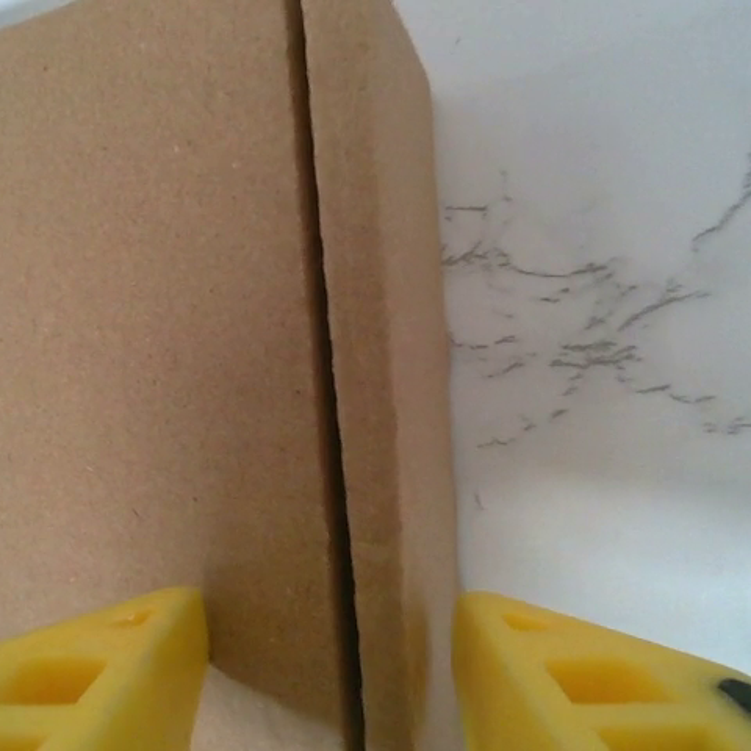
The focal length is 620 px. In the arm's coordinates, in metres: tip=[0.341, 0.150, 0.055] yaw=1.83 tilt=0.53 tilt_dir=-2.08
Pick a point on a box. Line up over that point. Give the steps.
Box: pixel (135, 309)
Spot straight below the gripper: (329, 618)
Gap right in the image ~ -0.028 m
Gap up in the image ~ 0.047 m
Image right, in the arm's axes = (cos(yaw), sin(yaw)) = (cos(1.83), sin(1.83)) = (-0.256, 0.967)
Image up, in the arm's axes = (-sin(yaw), cos(yaw)) = (-0.967, -0.256)
Move = gap right * image right + gap up * image up = -0.028 * (-0.256, 0.967) + 0.047 * (-0.967, -0.256) = (-0.038, -0.039) m
Target = tip + move = (0.341, 0.150) + (-0.038, -0.039) = (0.303, 0.111) m
Distance to move = sqrt((-0.038)**2 + (-0.039)**2) = 0.054 m
Lined up already (within 0.02 m)? 0.054 >= 0.02, so no
